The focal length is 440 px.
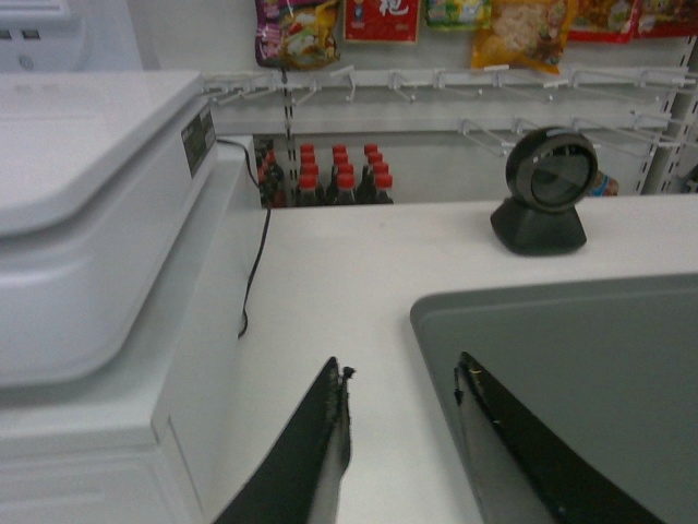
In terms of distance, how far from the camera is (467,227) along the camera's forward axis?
1.855ft

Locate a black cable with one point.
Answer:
(256, 262)

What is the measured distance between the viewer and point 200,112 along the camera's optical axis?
0.340 metres

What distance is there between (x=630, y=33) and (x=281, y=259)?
94.4cm

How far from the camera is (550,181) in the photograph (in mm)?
482

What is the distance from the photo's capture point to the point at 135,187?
204 millimetres

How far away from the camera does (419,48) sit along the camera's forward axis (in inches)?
37.34

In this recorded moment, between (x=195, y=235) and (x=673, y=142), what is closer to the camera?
(x=195, y=235)

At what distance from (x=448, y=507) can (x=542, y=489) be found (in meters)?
0.220

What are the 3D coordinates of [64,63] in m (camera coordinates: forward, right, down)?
(0.476, -0.315, -0.222)

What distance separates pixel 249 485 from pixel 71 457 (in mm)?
150

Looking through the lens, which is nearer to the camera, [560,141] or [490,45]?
[560,141]

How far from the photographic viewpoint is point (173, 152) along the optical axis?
267 millimetres

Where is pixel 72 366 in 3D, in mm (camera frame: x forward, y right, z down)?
(159, -103, 36)

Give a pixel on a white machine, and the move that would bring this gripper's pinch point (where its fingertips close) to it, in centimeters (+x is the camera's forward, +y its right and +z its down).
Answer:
[87,218], offset (6.4, -10.9, -4.1)

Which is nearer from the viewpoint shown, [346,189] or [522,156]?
[522,156]

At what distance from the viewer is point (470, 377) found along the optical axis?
9.0cm

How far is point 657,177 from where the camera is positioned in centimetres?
115.2
